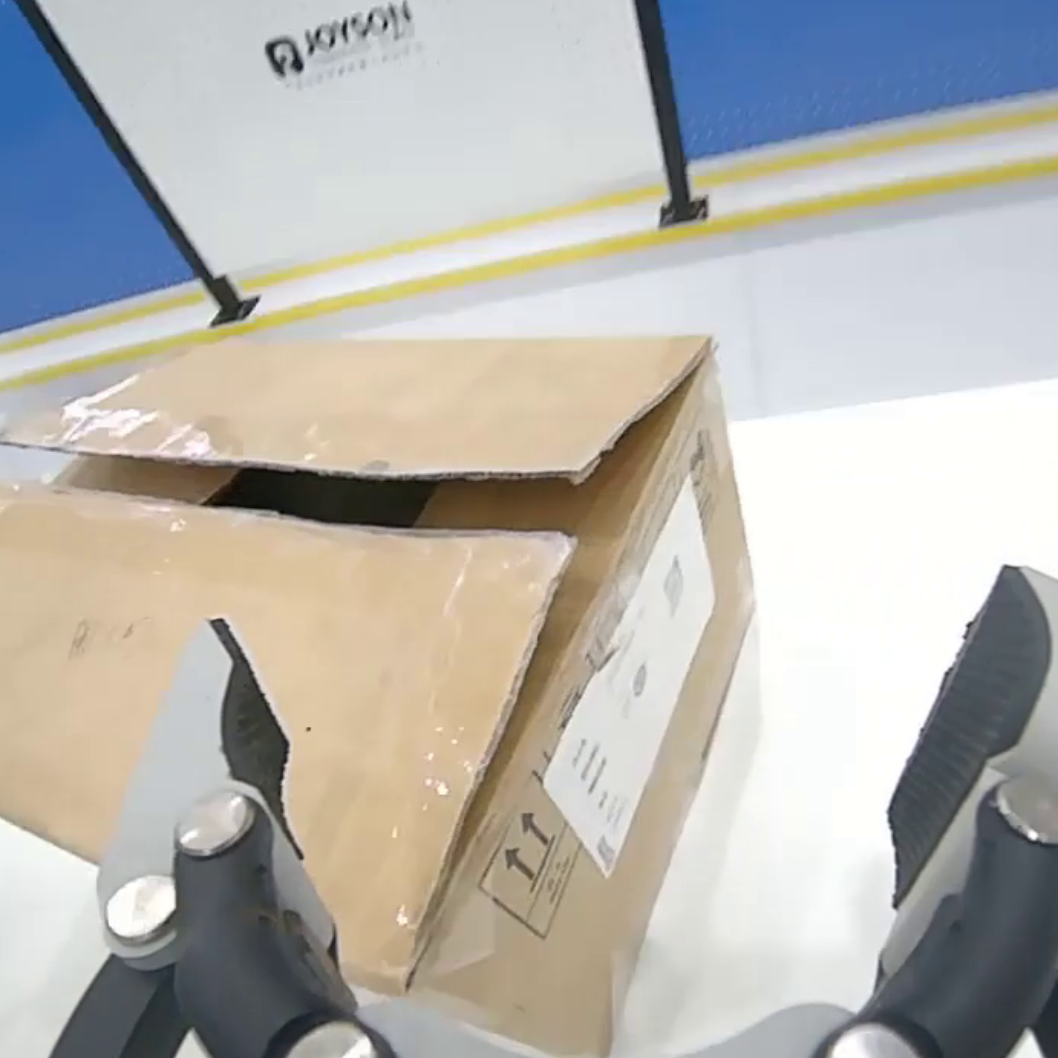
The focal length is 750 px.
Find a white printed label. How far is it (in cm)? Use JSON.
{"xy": [602, 764], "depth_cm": 24.7}
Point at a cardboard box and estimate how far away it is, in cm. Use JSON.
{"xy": [472, 562], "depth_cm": 22.2}
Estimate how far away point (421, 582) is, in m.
0.225
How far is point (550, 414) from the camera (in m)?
0.252
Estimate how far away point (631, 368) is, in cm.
26.8
